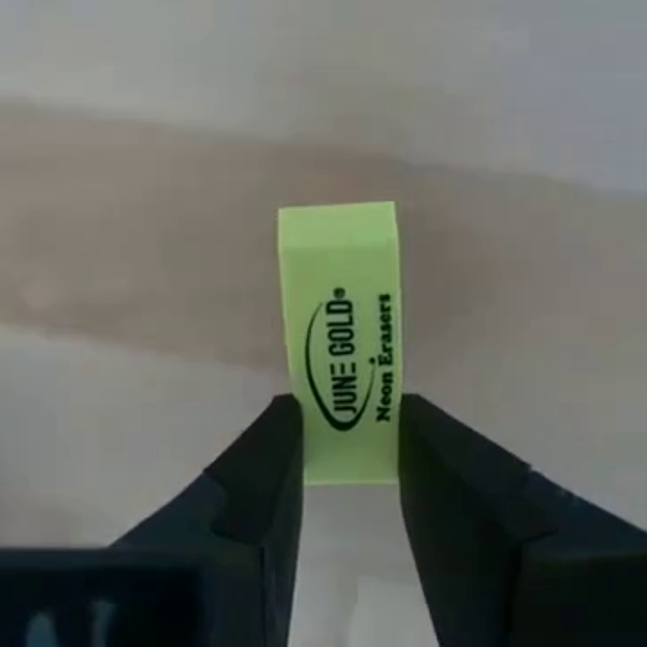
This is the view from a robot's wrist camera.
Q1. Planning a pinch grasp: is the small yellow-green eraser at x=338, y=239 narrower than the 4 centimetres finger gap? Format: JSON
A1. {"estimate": true}

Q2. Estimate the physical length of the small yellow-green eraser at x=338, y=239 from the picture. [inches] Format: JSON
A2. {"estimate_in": 2.0}

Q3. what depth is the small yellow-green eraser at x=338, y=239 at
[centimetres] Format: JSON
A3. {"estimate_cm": 9.6}

